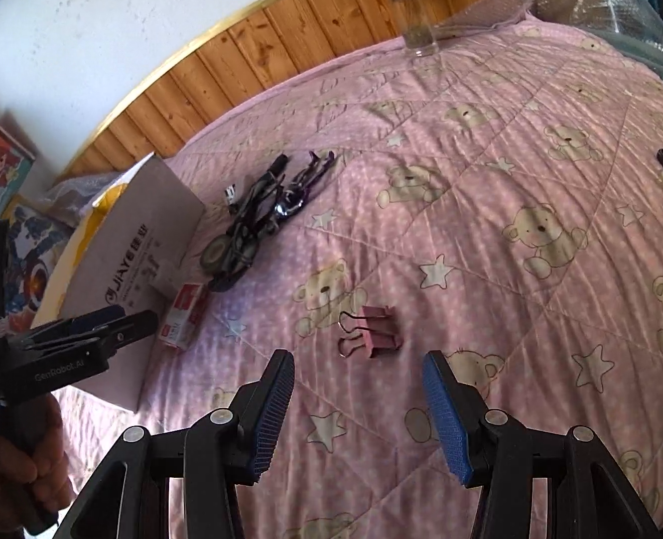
Prompt: Between pixel [373, 244] and pixel [421, 450], which is further from where the shot was taken?
Response: pixel [373, 244]

Prompt: Of the quilted bed @ [509, 295] and pixel [283, 243], is the latter farther from the camera?
Response: yes

Prompt: What's the as-the-crow-flies distance from the quilted bed @ [509, 295] to the pink binder clip @ [370, 330]?
Response: 0.093 m

Prompt: Estimate the distance from the camera to pixel [462, 113].
Response: 0.302 m

Prompt: The pink binder clip @ [370, 330] is how far from the camera?
Response: 0.193 m

Prompt: Please verify whether the lens is less than 0.02 m from pixel [206, 464].
Response: no

